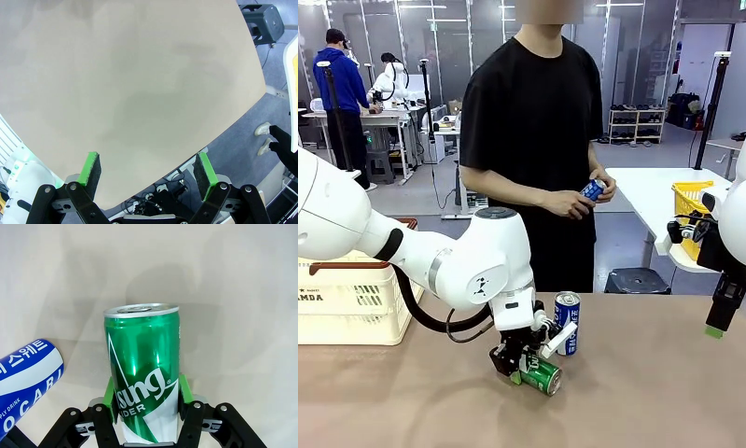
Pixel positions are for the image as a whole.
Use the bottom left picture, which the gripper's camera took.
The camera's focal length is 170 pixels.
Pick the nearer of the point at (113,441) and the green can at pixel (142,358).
the point at (113,441)
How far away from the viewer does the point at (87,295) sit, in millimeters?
140 mm
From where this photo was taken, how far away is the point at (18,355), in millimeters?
117 mm
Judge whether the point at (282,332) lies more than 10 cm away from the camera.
yes
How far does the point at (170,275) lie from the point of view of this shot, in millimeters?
128 mm
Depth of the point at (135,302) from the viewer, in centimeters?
13.8 cm
